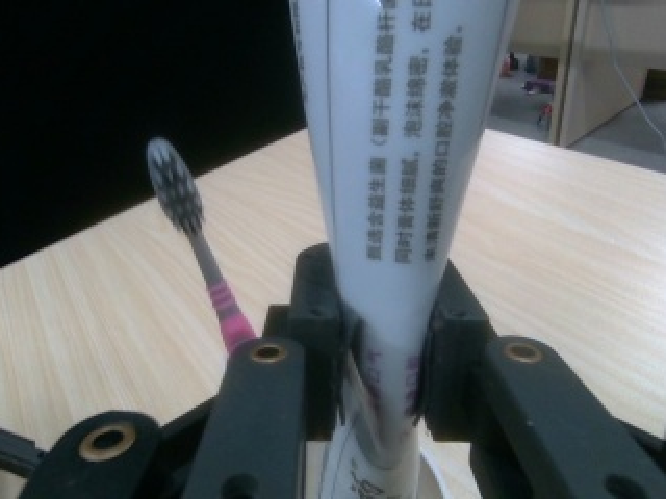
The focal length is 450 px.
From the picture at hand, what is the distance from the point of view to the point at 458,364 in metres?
0.075

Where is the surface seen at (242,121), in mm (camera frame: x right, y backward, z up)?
(-125, -620, 176)

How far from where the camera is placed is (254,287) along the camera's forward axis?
0.366 meters

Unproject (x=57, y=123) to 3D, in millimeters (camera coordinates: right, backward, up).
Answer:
(-309, -499, 141)

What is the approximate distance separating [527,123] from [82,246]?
1.976m

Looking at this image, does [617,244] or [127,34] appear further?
[127,34]

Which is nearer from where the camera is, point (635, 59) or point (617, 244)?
point (617, 244)

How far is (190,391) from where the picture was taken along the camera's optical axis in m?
0.295

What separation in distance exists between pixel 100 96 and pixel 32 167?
11.1 centimetres

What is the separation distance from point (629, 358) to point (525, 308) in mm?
64

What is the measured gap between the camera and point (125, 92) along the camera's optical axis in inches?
20.69

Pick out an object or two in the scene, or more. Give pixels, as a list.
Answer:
- tube (396, 188)

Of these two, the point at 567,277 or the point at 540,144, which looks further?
the point at 540,144

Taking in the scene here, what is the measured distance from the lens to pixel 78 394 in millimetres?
308

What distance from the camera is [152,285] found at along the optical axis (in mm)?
390

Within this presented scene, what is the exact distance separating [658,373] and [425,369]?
0.803 ft

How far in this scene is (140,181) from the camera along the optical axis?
575 millimetres

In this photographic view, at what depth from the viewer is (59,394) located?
1.021 feet
